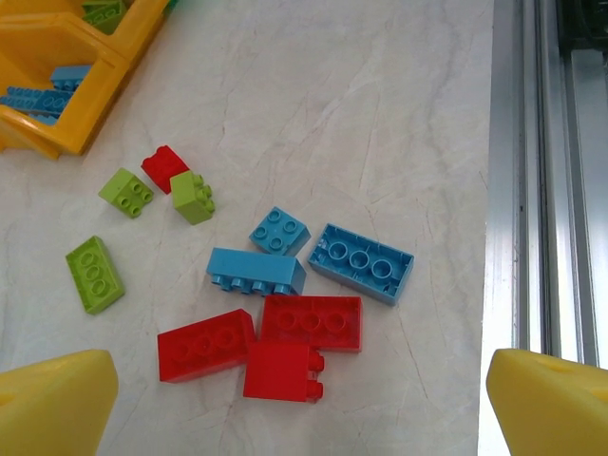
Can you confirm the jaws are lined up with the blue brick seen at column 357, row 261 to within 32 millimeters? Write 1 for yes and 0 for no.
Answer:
0
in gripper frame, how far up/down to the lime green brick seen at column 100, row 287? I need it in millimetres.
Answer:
104 millimeters down.
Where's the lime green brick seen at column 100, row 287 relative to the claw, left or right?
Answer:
Left.
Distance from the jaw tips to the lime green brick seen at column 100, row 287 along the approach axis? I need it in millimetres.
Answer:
186 millimeters.
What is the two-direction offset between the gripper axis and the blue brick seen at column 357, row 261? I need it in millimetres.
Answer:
40 millimeters right / 60 millimeters down.
